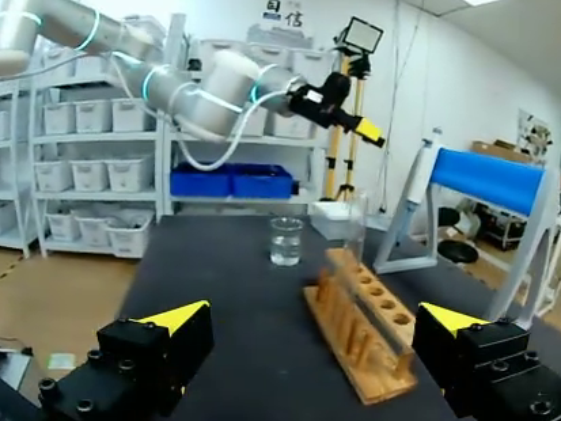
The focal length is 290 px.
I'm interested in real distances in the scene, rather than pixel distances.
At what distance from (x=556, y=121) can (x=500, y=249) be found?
3.366 meters

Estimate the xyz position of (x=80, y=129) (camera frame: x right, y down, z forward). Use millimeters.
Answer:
(-1493, -572, 1677)

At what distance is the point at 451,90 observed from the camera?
2.669 meters

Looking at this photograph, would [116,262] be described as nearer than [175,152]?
Yes

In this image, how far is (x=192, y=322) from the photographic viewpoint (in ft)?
0.325

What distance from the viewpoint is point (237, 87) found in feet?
1.556

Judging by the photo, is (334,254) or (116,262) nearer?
(334,254)

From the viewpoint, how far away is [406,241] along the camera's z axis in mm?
726

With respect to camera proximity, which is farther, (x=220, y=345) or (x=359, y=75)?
(x=359, y=75)

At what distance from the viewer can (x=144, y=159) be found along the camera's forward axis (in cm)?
187.5

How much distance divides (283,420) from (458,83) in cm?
362.7

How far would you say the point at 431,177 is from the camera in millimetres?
468

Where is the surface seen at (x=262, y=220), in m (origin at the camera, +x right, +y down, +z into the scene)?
(-0.052, 0.029, 0.839)

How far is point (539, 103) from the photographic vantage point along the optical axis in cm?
304.4

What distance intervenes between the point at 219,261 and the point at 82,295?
153.9 cm

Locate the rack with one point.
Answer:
[364, 329]

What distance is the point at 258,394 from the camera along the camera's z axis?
26.6cm

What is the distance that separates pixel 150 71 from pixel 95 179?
1566 mm
